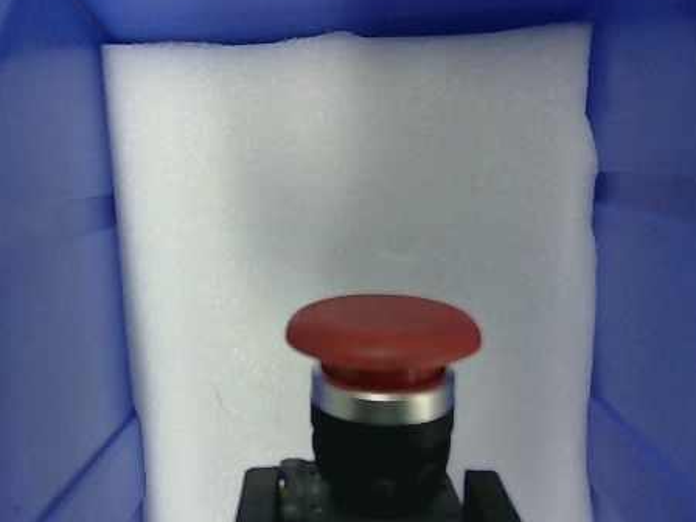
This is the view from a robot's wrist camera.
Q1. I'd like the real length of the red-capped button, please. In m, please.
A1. 0.04m.

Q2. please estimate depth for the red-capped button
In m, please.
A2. 0.13m.

